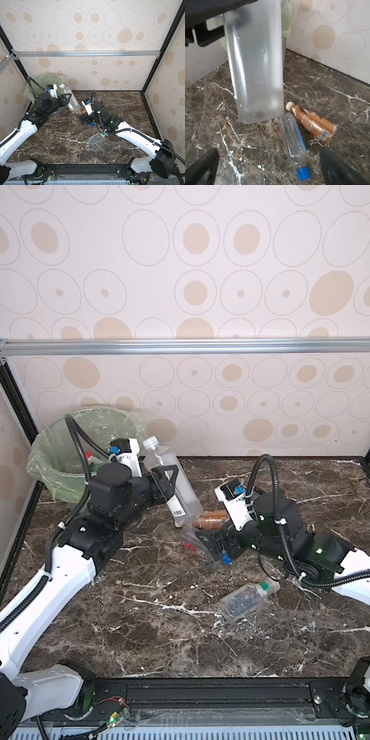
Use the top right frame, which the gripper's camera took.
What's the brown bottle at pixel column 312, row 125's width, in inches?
2

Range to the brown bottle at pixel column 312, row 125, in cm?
31

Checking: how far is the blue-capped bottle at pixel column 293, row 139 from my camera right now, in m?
0.29

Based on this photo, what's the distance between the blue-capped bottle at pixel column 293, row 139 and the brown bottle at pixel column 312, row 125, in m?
0.07

